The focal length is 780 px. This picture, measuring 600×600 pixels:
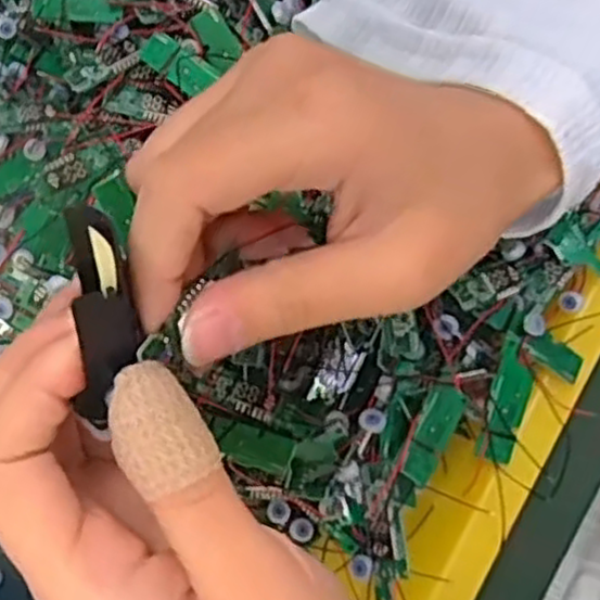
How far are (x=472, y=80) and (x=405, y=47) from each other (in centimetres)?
3.1

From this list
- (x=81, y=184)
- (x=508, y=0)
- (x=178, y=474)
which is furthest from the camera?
(x=81, y=184)

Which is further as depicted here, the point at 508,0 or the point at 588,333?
the point at 588,333

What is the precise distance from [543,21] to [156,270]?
5.51 inches

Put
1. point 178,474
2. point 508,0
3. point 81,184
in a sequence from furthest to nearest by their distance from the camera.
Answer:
point 81,184 > point 508,0 > point 178,474

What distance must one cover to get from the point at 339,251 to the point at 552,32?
0.333ft

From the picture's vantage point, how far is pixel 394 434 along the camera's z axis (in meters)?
0.283

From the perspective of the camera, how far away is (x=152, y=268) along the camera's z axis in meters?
0.161

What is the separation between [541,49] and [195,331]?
0.414 ft

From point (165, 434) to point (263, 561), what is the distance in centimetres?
3.1

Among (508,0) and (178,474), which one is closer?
(178,474)

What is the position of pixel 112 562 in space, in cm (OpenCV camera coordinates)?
(-3.8, 5.2, 15.5)

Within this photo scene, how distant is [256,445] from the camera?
264mm

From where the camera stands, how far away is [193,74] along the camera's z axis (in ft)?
0.880

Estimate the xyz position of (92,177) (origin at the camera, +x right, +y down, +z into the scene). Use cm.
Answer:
(-7.6, -4.5, 27.4)

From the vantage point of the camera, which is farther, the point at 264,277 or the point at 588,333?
the point at 588,333

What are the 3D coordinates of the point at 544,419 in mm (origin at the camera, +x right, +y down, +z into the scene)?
(81, 40, 294)

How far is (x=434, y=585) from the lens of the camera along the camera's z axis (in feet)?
0.926

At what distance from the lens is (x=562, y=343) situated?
0.986 ft

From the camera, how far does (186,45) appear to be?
0.272 metres

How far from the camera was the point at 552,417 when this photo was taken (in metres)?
0.294

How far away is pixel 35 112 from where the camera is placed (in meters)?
0.278
